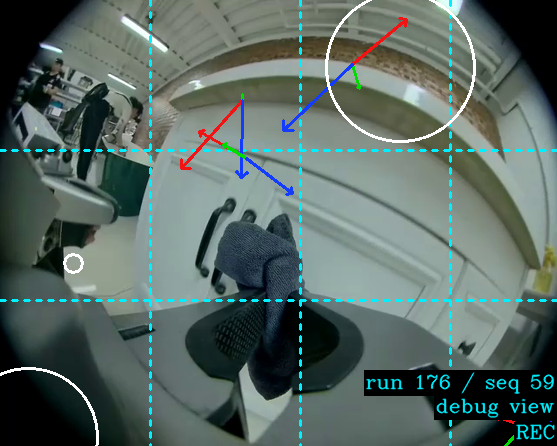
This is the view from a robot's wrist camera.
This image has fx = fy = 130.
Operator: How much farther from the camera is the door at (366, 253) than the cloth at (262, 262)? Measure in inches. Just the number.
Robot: 0.9
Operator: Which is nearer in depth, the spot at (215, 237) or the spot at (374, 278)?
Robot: spot at (374, 278)
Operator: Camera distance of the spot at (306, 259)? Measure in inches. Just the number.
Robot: 5.7
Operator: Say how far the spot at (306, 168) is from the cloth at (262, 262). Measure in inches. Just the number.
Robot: 4.5
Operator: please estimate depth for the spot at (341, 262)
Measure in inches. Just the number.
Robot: 5.2
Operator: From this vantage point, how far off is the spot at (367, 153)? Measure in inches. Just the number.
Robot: 4.9
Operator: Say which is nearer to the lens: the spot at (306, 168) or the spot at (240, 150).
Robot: spot at (306, 168)
